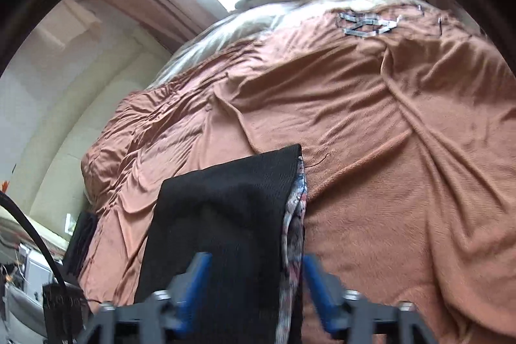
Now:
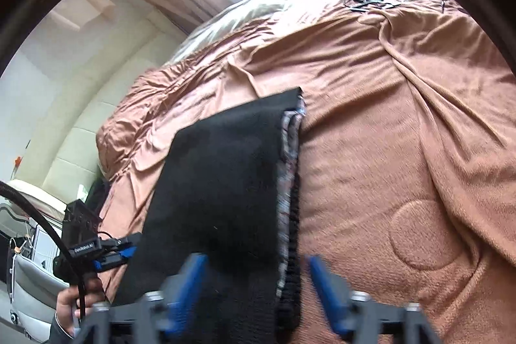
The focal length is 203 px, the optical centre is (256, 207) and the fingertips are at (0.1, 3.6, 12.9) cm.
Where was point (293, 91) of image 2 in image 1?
[291, 149]
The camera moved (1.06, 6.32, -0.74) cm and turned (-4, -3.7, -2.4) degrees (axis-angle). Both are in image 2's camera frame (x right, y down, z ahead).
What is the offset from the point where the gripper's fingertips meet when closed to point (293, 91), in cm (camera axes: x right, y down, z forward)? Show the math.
Same point in image 1: (291, 149)
Lens distortion: too large to triangulate
Depth ≈ 20.1 cm
Right of the camera ≈ 4.2 cm
Down from the camera ≈ -13.1 cm
From the fingertips = (right, down, depth) − fingertips = (4.2, -13.1, 20.1) − (0.1, 3.6, 12.9) = (4.1, -16.7, 7.2) cm
Between the fingers? no
